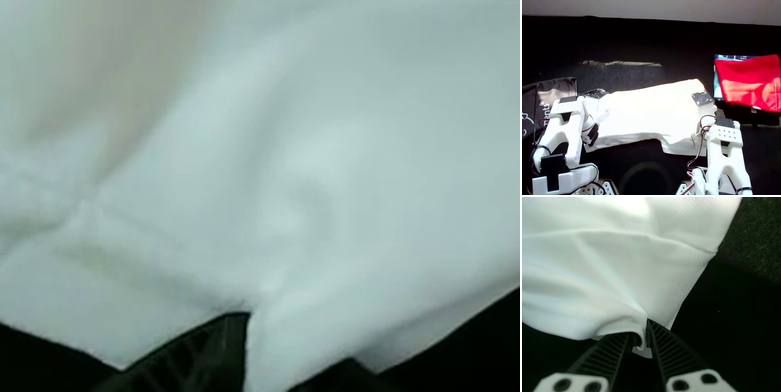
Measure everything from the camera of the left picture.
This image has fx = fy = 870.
Camera distance of the surface at column 478, row 286 (centimetres)?
Answer: 14.5
What's the z-distance of the surface at column 486, row 32 from the camera (centimetres)?
Answer: 13.7
From the surface at column 28, row 10, how far is the surface at column 207, row 386 (centimetres)?
Answer: 6.2
Estimate how far from the lens the surface at column 28, row 10 is. Measure in centimetres.
Answer: 13.5
What's the z-distance of the surface at column 173, row 66 from the camera (centimetres)?
Answer: 14.1
camera to the surface at column 390, row 84 distance pls
Measure in centimetres.
Answer: 14.1
How far back from the lens is the surface at column 480, row 140 (centimetres)?
Answer: 14.1
